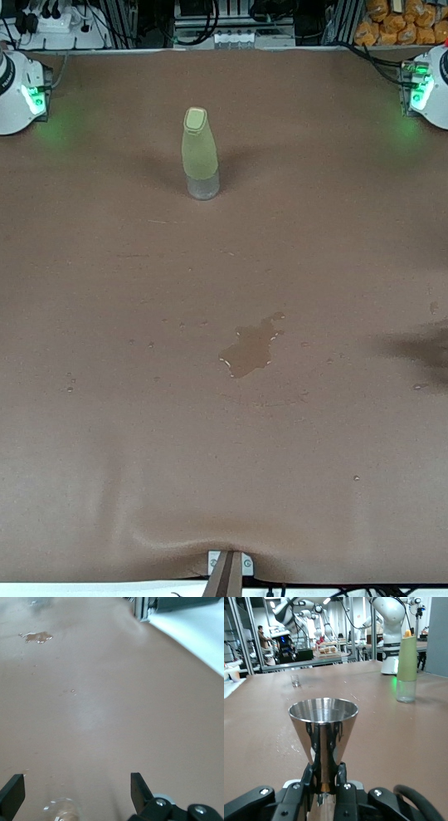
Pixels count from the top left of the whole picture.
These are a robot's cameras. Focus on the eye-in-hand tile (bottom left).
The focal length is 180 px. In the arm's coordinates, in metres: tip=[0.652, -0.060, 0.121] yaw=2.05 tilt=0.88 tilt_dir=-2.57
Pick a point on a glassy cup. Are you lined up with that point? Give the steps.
Glassy cup: pixel (62, 808)
Spot straight below the gripper: (93, 812)
Error right in the image ≈ -0.046 m
Error up in the image ≈ 0.006 m
Image right, in the arm's axes = (cos(yaw), sin(yaw)) = (cos(2.05), sin(2.05)) = (-0.461, 0.887)
Image up, in the arm's axes = (-sin(yaw), cos(yaw)) = (-0.887, -0.461)
Move = error right · image right + error up · image up = -0.046 · (-0.461, 0.887) + 0.006 · (-0.887, -0.461) = (0.016, -0.044) m
Goal = tip + move = (0.652, -0.060) + (0.016, -0.044) = (0.668, -0.104) m
Length of the move = √(0.016² + (-0.044)²) = 0.047 m
Lined up (within 0.02 m)? 0.047 ≥ 0.02, so no
